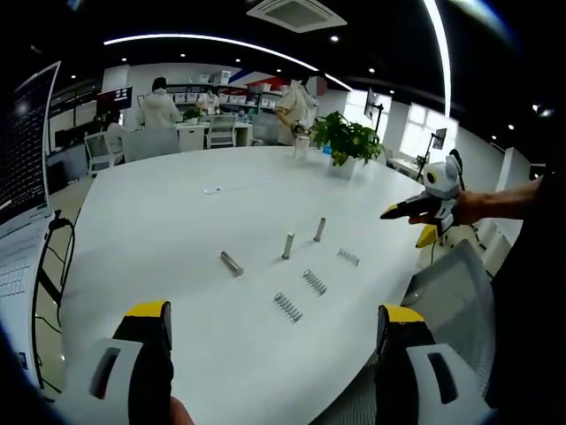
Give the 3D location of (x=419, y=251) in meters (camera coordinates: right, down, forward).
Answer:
(0.441, 0.094, 0.459)

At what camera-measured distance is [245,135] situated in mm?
3020

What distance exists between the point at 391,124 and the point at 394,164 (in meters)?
2.717

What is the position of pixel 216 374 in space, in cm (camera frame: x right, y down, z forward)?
(-7.7, 18.9, 16.3)

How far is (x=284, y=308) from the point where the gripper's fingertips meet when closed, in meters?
0.172

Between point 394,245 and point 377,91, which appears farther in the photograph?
point 377,91

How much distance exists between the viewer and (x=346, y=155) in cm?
85.0

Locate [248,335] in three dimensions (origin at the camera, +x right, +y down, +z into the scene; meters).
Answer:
(-0.041, 0.158, 0.223)

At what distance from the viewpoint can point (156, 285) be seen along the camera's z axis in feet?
0.828

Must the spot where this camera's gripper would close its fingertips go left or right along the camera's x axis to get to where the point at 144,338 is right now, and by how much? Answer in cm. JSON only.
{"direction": "left", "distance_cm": 6.3}

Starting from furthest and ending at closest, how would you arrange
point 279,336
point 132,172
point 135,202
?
point 132,172
point 135,202
point 279,336

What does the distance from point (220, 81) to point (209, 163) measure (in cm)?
545.8

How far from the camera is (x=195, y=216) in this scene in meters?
0.441

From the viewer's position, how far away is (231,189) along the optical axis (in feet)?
1.982

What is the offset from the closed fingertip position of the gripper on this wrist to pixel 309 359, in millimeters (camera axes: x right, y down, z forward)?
(39, 129, 84)

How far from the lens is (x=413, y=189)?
1170 millimetres

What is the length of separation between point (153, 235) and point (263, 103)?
19.242 ft

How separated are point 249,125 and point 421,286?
130.14 inches

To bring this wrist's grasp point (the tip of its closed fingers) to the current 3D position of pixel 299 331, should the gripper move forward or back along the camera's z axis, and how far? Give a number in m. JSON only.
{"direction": "forward", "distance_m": 0.122}

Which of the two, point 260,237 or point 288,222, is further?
point 288,222

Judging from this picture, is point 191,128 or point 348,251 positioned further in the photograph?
point 191,128

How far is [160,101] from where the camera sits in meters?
1.627

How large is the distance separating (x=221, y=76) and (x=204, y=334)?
6.264 metres

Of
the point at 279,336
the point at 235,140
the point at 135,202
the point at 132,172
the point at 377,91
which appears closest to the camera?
the point at 279,336

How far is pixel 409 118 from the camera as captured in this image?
13.010 ft

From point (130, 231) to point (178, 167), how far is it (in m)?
0.482

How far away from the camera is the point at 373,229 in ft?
1.714
